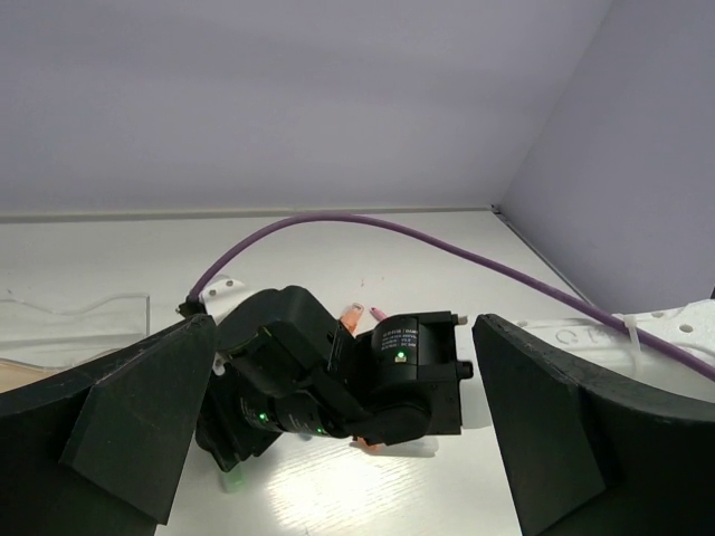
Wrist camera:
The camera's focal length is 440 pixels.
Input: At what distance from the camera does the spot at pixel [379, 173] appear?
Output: That's 875 millimetres.
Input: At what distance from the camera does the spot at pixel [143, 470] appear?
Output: That's 103 millimetres.
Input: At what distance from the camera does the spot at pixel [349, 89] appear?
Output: That's 724 millimetres.
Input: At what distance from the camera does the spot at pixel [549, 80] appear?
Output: That's 893 millimetres.
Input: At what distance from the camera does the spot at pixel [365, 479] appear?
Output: That's 466 millimetres.
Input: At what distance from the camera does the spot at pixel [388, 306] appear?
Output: That's 684 millimetres.
